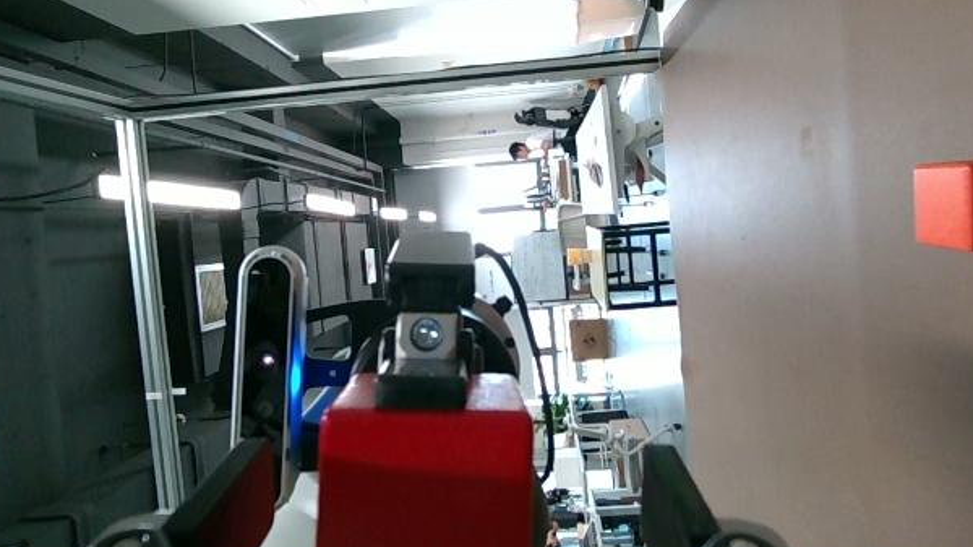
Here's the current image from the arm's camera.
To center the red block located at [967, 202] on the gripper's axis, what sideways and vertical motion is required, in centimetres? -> right 26.9 centimetres, up 5.4 centimetres
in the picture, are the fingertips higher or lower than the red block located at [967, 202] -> lower
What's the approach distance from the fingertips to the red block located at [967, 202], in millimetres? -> 186 millimetres
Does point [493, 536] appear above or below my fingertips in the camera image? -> below
